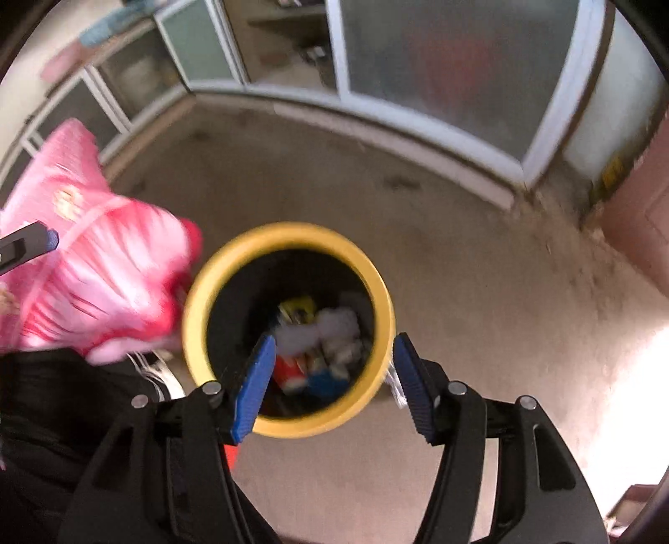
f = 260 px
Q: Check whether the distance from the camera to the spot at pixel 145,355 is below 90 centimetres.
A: yes
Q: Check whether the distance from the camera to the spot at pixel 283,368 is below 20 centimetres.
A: no
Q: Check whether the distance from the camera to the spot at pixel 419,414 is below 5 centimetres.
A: no
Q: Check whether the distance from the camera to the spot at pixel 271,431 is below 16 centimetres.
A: no
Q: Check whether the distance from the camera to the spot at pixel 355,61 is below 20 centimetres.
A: no
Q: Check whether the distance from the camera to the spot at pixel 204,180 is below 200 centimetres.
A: yes
